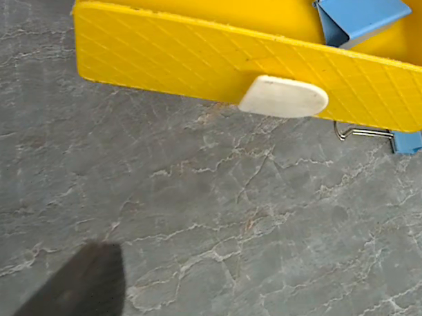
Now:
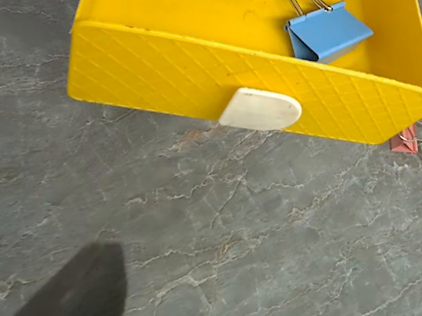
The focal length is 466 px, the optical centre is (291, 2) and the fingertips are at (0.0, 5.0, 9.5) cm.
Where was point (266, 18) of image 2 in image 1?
out of view
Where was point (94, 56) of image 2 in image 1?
[100, 38]
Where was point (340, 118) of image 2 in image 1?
[371, 106]
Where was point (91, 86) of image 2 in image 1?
[102, 67]
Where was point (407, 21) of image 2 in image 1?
out of view
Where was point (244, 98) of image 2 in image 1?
[265, 86]
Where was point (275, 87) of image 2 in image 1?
[300, 74]
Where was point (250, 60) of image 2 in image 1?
[270, 45]
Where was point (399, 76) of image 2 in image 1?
out of view
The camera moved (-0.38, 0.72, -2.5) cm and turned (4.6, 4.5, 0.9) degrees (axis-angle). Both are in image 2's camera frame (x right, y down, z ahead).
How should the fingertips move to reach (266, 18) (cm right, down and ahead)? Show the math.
Same point in image 1: out of view, so can't triangulate
Estimated depth ≈ 28.7 cm
Right of the camera = (x − centre x) × depth / focal length = (266 − 291) × 28.7 / 466 = -1.5 cm
Down from the camera = (y − centre y) × depth / focal length = (18 − 2) × 28.7 / 466 = 1.0 cm
From the fingertips = (right, down, depth) − fingertips = (-1.5, 1.0, 28.7) − (0.0, 5.0, 9.5) = (-1.5, -4.0, 19.2) cm
Would the fingertips close on that exact spot? no
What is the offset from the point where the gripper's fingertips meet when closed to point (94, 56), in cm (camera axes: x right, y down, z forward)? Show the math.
Same point in image 1: (100, 38)
Lens distortion: small
Corrected for the turn = (100, 38) rotated by (-4.6, -4.5, -0.9) degrees = (54, 81)
Parallax in x = 54 − 94 = -40 px
Pixels from centre = 54 − 291 = -237 px
Depth = (focal length × move right − pixels from centre × move ahead) / parallax = (466 × (-0.38) − (-237) × (-2.5)) / (-40) = (-177.08 − 592.5) / (-40) = -769.58 / (-40) = 19.2 cm
Right of the camera = (x − centre x) × depth / focal length = (94 − 291) × 19.2 / 466 = -8.1 cm
Down from the camera = (y − centre y) × depth / focal length = (56 − 2) × 19.2 / 466 = 2.2 cm
From the fingertips = (right, down, depth) − fingertips = (-8.1, 2.2, 19.2) − (0.0, 5.0, 9.5) = (-8.1, -2.8, 9.7) cm
Would the fingertips close on that exact spot? no
